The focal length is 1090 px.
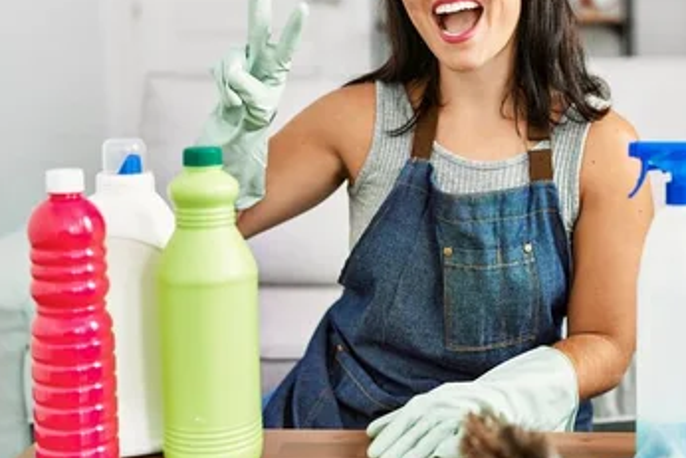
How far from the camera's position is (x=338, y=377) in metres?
1.29

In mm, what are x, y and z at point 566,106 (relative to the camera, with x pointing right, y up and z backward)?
(256, 141, -1233)

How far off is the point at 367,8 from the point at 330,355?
289 centimetres

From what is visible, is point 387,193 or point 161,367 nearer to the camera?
point 161,367

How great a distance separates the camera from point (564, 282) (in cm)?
119

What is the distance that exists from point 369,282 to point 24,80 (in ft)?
7.77

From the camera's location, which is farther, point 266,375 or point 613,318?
point 266,375

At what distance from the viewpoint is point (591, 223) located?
1.19m

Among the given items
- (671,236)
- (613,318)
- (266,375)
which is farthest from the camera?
(266,375)

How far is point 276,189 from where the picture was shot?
1.33 metres

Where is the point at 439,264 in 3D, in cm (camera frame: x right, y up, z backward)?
(11, -4, -122)

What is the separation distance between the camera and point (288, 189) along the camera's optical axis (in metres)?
1.34

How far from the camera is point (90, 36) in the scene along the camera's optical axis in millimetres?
3859

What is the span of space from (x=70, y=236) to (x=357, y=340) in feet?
1.65

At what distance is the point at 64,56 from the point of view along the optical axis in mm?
3645

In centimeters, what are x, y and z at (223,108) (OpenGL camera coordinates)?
(-12, 12, -112)

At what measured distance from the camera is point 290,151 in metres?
1.34

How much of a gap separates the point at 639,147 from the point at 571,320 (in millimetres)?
363

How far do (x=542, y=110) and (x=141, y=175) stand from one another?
1.63ft

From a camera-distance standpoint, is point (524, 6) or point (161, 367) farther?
point (524, 6)

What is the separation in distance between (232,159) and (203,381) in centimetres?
36

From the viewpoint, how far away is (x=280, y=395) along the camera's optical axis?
1.33 meters

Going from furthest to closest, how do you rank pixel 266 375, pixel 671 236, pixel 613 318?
pixel 266 375 → pixel 613 318 → pixel 671 236
